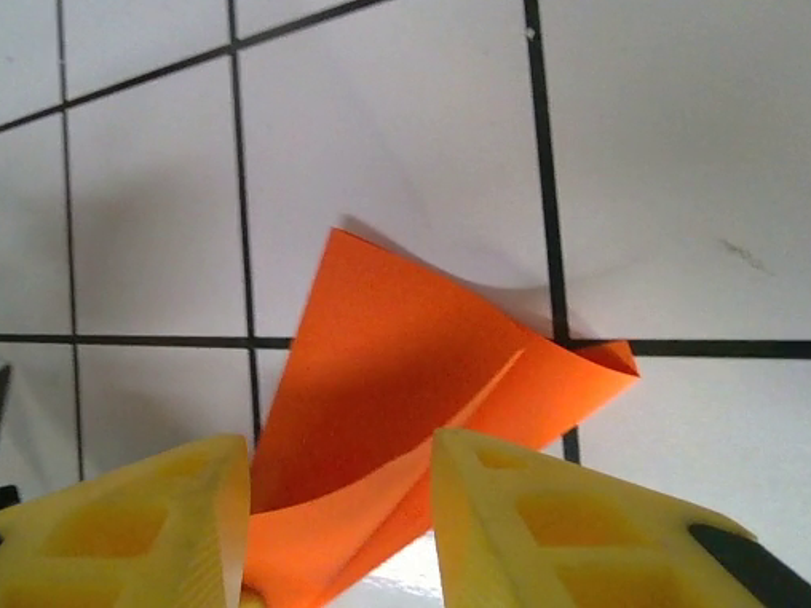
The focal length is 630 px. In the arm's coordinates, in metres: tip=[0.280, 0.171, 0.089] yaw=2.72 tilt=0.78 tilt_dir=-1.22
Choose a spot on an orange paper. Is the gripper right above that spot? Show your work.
Orange paper: pixel (399, 356)
Where the gripper would land: (515, 384)
Error right in the picture ~ -0.034 m
Error up in the picture ~ 0.005 m
Picture right, in the arm's axes = (cos(yaw), sin(yaw)) = (cos(2.72), sin(2.72)) = (-0.912, 0.409)
Picture up, in the arm's axes = (-sin(yaw), cos(yaw)) = (-0.409, -0.912)
Move = error right * picture right + error up * picture up = -0.034 * (-0.912, 0.409) + 0.005 * (-0.409, -0.912) = (0.029, -0.018) m
Goal = tip + move = (0.280, 0.171) + (0.029, -0.018) = (0.309, 0.153) m
Distance to move = sqrt(0.029**2 + (-0.018)**2) = 0.034 m
Lined up (within 0.02 m)? 0.034 >= 0.02, so no
